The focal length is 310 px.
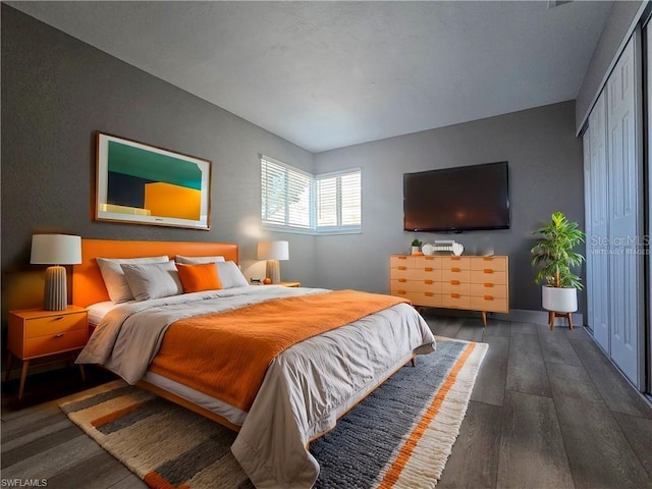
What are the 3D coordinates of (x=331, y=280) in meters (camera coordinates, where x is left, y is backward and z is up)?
(-0.10, -5.61, -0.65)

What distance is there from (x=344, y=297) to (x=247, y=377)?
1.35m

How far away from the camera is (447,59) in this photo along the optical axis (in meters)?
3.03

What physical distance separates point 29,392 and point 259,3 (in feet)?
10.6

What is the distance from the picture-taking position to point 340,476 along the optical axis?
1.36 m

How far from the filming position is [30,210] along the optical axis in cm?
242

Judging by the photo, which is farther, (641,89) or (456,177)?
(456,177)

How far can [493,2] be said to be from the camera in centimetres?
234

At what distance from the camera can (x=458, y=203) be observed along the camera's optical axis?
449 cm

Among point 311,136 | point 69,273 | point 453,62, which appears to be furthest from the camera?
point 311,136

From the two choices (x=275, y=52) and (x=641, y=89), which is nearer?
(x=641, y=89)

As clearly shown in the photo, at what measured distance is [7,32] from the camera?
2.33m

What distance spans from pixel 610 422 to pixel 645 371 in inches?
23.8

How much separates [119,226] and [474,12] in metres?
3.57

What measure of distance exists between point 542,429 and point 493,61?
3148 millimetres

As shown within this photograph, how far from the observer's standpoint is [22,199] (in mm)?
2377

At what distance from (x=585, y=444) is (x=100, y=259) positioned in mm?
3553

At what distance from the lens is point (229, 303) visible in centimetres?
237

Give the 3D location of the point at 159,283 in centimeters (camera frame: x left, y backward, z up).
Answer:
(143, -268, -34)

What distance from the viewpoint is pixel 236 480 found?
1.34 m

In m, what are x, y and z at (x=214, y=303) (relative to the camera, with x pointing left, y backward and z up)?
(0.85, -2.39, -0.45)

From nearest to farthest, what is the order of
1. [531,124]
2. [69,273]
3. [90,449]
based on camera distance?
[90,449], [69,273], [531,124]

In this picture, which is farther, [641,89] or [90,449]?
[641,89]
